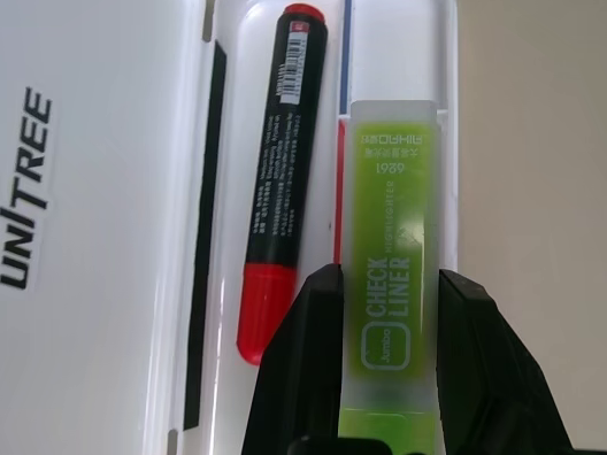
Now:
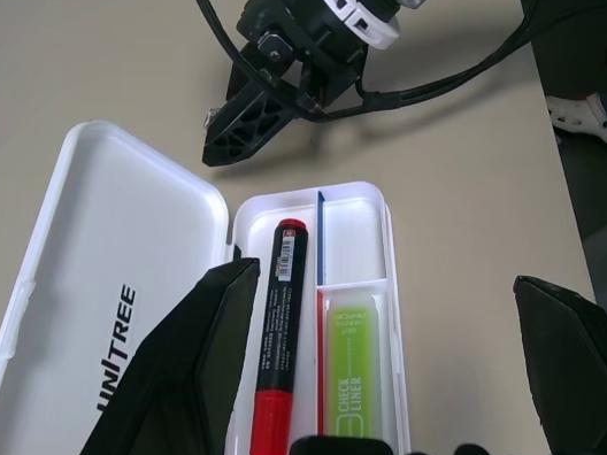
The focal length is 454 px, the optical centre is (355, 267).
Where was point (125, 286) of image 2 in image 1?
[32, 91]
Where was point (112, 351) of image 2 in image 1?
[17, 195]
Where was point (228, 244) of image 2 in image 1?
[205, 41]
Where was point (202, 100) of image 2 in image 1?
out of view
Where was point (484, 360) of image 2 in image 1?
[574, 243]
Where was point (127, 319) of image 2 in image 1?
[39, 146]
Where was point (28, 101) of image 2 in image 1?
out of view
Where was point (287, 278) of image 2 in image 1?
[295, 99]
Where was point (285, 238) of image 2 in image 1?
[293, 35]
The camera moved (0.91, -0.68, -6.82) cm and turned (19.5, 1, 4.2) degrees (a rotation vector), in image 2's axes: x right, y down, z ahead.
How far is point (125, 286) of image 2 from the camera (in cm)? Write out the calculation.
Match in image 1: (32, 91)
Lens distortion: small
Corrected for the turn = (32, 91) rotated by (-19.5, -1, -4.2) degrees = (34, 275)
Shift in x = 34 - 125 = -91 px
Pixels from centre = 34 - 355 = -321 px
Depth = (focal length * move right - pixels from centre * move ahead) / shift = (454 * 0.91 - (-321) * (-6.82)) / (-91) = (413.14 - 2189.22) / (-91) = -1776.08 / (-91) = 19.5 cm
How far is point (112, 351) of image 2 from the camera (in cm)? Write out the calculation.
Match in image 1: (17, 195)
Lens distortion: small
Corrected for the turn = (17, 195) rotated by (-19.5, -1, -4.2) degrees = (1, 377)
Shift in x = 1 - 112 = -111 px
Pixels from centre = 1 - 355 = -354 px
Depth = (focal length * move right - pixels from centre * move ahead) / shift = (454 * 0.91 - (-354) * (-6.82)) / (-111) = (413.14 - 2414.28) / (-111) = -2001.14 / (-111) = 18.0 cm
